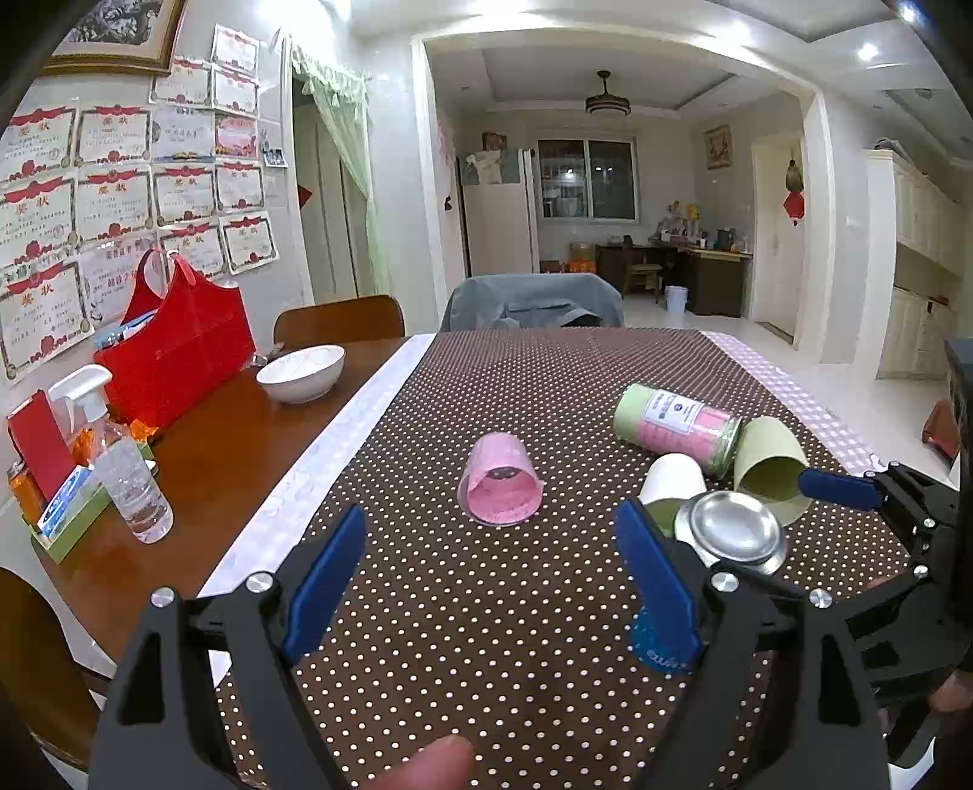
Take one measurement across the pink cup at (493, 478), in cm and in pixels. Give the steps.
True size ≈ 6.9 cm
Edge pixels: (465, 468), (542, 496)
Size in pixels = √((542 - 465)² + (496 - 468)²) = 82 px
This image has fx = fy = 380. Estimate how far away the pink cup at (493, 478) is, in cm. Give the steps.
Depth = focal length · true size / size in pixels = 380 · 6.9 / 82 = 32.0 cm
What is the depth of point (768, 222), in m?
2.750
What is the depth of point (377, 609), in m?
0.244
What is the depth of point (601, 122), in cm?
378.5
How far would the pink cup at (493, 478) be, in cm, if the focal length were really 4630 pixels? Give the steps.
Depth = focal length · true size / size in pixels = 4630 · 6.9 / 82 = 389.6 cm
